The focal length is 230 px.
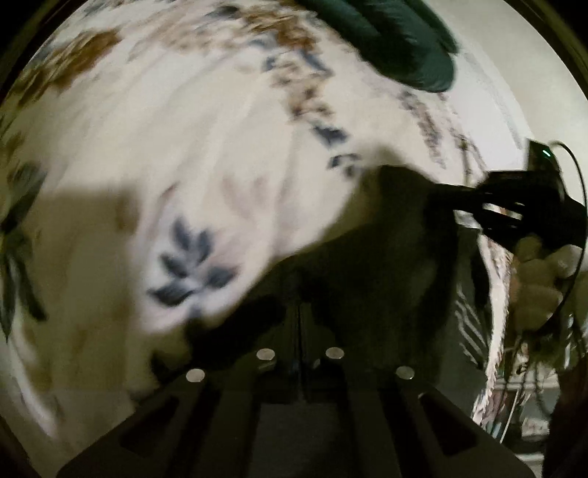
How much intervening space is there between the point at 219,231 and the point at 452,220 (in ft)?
0.772

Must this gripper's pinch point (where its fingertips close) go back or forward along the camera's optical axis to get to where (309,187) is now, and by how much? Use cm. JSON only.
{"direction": "forward", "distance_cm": 3.4}

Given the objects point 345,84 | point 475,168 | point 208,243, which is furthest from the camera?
point 475,168

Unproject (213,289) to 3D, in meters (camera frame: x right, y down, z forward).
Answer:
(-0.044, 0.022, 0.115)

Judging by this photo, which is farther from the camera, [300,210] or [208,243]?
[300,210]

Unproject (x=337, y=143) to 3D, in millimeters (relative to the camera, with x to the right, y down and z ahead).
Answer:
(40, -99, 192)

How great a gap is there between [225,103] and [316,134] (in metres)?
0.083

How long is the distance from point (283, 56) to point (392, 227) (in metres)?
0.219

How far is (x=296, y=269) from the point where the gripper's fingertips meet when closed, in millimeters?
25

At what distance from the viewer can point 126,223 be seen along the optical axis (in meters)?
0.094

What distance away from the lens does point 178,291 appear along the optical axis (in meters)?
0.104

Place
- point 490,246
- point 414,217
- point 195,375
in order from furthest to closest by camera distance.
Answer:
point 490,246 > point 414,217 > point 195,375

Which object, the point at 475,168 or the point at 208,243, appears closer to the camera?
the point at 208,243

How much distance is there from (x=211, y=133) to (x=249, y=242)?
7.8 centimetres

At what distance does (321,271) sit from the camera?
0.144m

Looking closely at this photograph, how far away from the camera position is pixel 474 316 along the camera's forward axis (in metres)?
0.253

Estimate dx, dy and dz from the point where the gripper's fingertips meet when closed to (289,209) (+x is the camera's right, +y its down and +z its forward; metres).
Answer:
(-0.003, -0.062, 0.021)

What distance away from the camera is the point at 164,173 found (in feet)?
0.358

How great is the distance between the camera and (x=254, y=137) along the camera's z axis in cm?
14.6

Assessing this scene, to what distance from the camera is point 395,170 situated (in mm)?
217

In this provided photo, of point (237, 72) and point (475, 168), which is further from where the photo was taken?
point (475, 168)

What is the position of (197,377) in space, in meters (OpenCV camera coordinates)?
(-0.034, 0.044, 0.064)

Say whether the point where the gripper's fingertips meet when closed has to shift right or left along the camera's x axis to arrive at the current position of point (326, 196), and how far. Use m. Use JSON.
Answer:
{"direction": "right", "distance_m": 0.025}

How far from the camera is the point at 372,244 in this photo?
16.8cm

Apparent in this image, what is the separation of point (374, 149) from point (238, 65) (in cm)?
16.7

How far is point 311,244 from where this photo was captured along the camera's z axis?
15.6 cm

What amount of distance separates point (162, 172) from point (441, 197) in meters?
0.260
